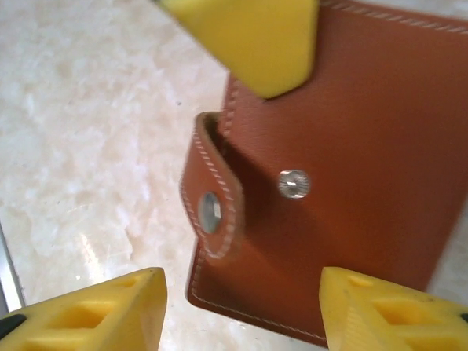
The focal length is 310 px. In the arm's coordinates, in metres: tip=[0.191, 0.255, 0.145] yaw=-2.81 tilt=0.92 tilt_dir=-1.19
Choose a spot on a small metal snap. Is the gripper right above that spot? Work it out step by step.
Small metal snap: pixel (209, 206)
Spot straight below the gripper: (245, 285)
Gap right in the picture ≈ -0.006 m
Gap up in the picture ≈ 0.015 m
Picture right, in the arm's axes = (cos(yaw), sin(yaw)) = (cos(-2.81), sin(-2.81)) = (-0.946, -0.326)
Picture up, in the arm's axes = (-sin(yaw), cos(yaw)) = (0.326, -0.946)
Move = gap right × picture right + gap up × picture up = -0.006 × (-0.946, -0.326) + 0.015 × (0.326, -0.946) = (0.011, -0.012) m
Target = tip + move = (0.191, 0.255) + (0.011, -0.012) = (0.202, 0.243) m
Distance to move = √(0.011² + (-0.012)²) = 0.016 m
Lined up (within 0.02 m)? 0.016 < 0.02, so yes
